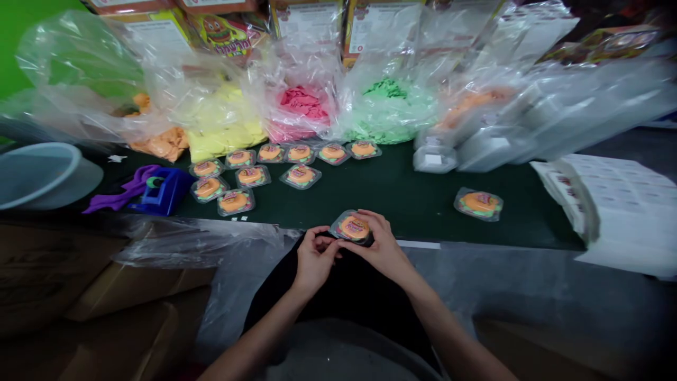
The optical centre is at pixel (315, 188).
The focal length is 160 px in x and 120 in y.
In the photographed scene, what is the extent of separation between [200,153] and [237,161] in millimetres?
118

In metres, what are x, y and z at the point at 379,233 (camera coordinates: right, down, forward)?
(0.115, 0.106, 0.294)

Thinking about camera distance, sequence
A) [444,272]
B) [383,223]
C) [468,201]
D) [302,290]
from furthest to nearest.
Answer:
[444,272] → [468,201] → [383,223] → [302,290]

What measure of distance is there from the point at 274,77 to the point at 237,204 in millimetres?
480

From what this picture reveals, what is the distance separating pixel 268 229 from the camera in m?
0.771

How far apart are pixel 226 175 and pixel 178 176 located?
0.360 ft

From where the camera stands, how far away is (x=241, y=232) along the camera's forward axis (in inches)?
30.73

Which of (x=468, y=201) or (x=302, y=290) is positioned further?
(x=468, y=201)

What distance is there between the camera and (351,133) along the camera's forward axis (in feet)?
1.633

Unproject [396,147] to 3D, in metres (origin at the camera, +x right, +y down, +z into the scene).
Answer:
(0.254, -0.173, 0.513)

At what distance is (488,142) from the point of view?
0.351 meters

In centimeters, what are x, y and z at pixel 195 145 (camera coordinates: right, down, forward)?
(-34.7, -17.0, 48.0)

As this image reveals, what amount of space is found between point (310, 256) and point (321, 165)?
31.0 cm

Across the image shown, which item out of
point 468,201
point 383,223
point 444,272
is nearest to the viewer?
point 383,223

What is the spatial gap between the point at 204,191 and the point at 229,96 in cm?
48.7

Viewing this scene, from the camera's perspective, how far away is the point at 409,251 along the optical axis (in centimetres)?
98.2

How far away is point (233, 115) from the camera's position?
449 millimetres

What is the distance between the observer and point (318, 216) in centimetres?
39.7

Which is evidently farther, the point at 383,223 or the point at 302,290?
the point at 383,223

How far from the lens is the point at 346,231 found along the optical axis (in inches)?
13.10

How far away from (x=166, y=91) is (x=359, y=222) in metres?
0.596

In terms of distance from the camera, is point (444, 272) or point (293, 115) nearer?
point (293, 115)

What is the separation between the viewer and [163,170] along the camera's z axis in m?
0.421
